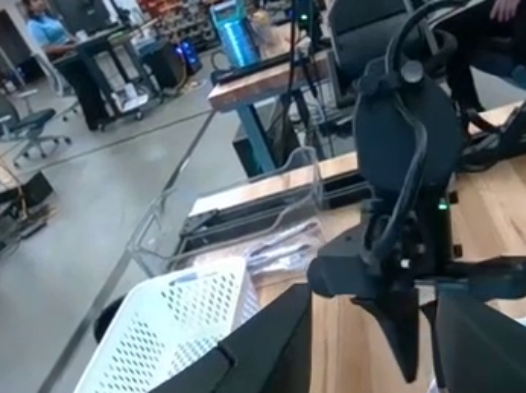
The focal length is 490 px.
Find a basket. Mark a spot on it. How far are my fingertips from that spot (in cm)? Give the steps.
Where the fingertips would meet: at (378, 317), depth ≈ 11.0 cm
Basket: at (183, 310), depth ≈ 57.9 cm
Ahead = object depth - fingertip depth = 57.9 - 11.0 = 46.9 cm
Right of the fingertips ≈ -18.6 cm
Down from the fingertips ≈ 7.3 cm
Distance = sqrt(ahead^2 + right^2 + down^2) = sqrt(46.9^2 + (-18.6)^2 + 7.3^2) = 51.0 cm
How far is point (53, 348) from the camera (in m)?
2.340
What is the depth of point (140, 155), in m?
4.465
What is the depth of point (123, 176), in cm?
412.3
